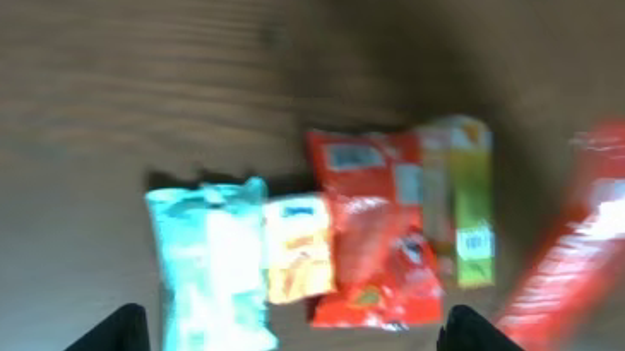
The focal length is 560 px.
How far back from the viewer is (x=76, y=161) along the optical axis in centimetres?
35.4

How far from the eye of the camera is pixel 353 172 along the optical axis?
428 mm

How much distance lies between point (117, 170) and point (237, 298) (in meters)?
0.12

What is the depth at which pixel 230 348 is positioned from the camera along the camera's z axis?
390 millimetres

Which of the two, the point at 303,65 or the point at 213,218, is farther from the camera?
the point at 303,65

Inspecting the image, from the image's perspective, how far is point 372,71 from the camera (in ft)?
1.56

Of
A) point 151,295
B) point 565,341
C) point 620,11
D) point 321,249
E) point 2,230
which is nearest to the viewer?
point 2,230

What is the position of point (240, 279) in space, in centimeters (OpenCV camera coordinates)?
(-5.0, 7.1, 38.8)

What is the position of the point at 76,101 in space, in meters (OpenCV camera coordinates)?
(-0.154, -0.048, 0.353)

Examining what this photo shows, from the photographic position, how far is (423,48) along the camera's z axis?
504 mm

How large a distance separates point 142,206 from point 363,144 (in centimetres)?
17.6

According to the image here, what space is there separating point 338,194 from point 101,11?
21.2 cm

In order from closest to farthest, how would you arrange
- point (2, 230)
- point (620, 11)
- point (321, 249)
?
1. point (2, 230)
2. point (321, 249)
3. point (620, 11)

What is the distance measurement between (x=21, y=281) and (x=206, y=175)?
0.14m

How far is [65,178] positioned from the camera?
351mm

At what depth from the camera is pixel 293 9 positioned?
0.43m

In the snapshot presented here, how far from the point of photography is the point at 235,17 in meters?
0.41

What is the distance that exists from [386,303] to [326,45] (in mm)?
211

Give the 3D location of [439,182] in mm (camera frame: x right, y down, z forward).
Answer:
(103, 5, 459)

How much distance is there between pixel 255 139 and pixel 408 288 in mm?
169

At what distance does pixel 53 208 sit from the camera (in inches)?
13.72

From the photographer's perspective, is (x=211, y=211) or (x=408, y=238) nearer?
(x=211, y=211)

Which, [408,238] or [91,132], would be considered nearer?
[91,132]
